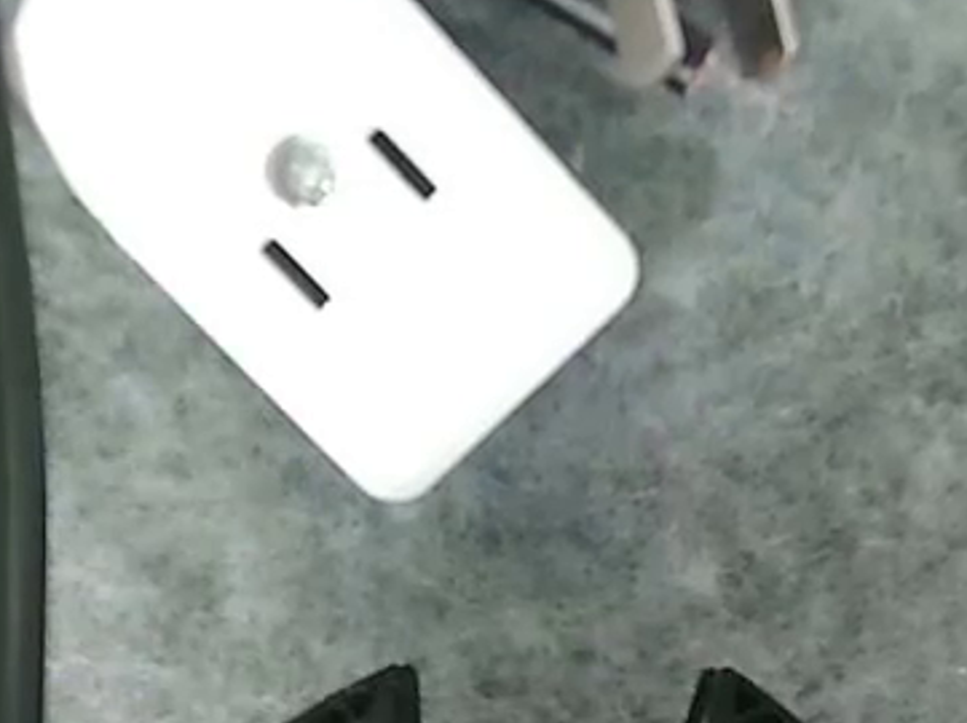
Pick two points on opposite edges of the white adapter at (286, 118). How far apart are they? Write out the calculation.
Real span: about 3.0 cm
Endpoints: (137, 258), (413, 0)
Span in pixels = sqrt((413 - 137)^2 + (258 - 0)^2) = 378 px
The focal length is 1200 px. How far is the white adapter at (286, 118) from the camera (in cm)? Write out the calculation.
Distance from the camera = focal length * real span / span in pixels = 1200 * 3.0 / 378 = 9.5 cm
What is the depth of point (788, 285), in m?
0.121
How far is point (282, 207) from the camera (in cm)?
9.6
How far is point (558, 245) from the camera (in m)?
0.097
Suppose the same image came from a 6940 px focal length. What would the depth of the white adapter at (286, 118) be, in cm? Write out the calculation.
Distance from the camera = focal length * real span / span in pixels = 6940 * 3.0 / 378 = 55.1 cm
